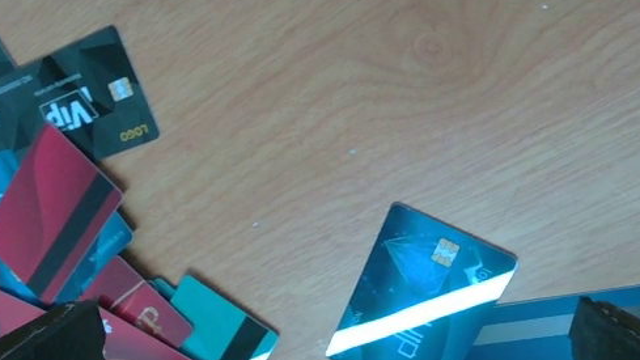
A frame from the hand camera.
1. Dragging the mouse pointer from the red card @ (x=51, y=211) to the blue chip card @ (x=422, y=306) in this image, which way would it move, left or right?
right
2. If a tracker's offset is estimated x minus true x (rightward positive), and it put the estimate on the red card @ (x=51, y=211) when the truth was the blue chip card @ (x=422, y=306), is the offset positive or negative?
negative
